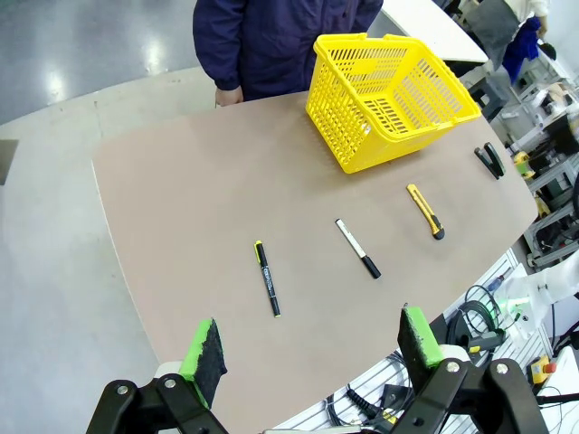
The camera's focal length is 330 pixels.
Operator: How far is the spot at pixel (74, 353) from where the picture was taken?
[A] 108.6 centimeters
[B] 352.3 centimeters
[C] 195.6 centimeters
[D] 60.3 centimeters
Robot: A
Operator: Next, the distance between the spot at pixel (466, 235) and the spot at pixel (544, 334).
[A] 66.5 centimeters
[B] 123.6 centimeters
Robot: A
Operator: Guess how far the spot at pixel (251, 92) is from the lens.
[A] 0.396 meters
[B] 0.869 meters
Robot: B
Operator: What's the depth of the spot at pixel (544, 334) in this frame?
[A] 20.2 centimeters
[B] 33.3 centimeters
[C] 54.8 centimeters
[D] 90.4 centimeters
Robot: D
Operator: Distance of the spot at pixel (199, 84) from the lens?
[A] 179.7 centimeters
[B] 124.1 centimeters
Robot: A
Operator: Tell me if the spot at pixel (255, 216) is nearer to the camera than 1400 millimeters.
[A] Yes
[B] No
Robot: A
